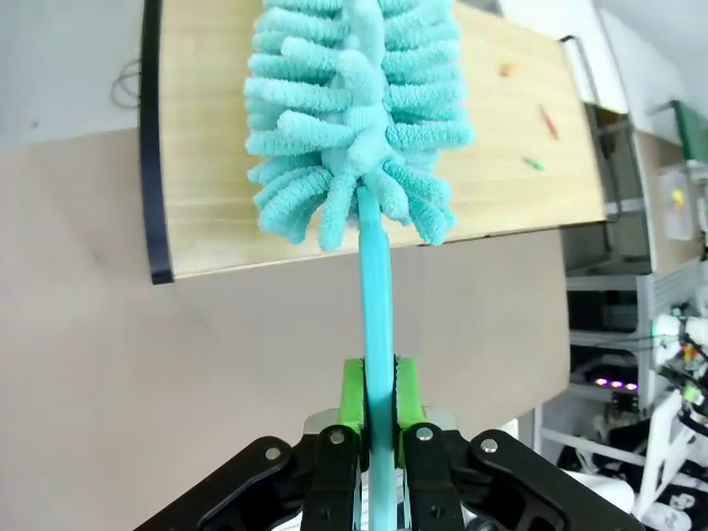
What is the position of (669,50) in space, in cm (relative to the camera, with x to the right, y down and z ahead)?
(175.6, -123.4, 147.6)

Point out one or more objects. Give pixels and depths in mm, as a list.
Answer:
- fluffy teal duster [352,111]: 114 mm

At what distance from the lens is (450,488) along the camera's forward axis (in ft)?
0.269

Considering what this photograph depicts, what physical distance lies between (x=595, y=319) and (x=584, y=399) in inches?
19.86

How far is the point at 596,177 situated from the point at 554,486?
0.359 meters

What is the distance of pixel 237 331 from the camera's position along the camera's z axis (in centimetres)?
52.8

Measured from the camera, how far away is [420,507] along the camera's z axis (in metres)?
0.077

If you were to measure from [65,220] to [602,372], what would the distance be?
256.9 cm

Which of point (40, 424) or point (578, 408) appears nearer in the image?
point (40, 424)

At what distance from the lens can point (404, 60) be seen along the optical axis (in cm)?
11.8

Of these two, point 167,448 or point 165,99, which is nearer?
point 165,99

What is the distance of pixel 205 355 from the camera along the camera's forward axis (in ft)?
1.668

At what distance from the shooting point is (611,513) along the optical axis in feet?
0.224

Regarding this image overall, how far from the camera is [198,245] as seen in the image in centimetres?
18.9

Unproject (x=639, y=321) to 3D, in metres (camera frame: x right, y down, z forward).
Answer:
(1.259, 0.221, 1.453)

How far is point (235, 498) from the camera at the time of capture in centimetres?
8.4

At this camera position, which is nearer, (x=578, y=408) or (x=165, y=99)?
(x=165, y=99)

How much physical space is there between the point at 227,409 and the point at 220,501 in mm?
482
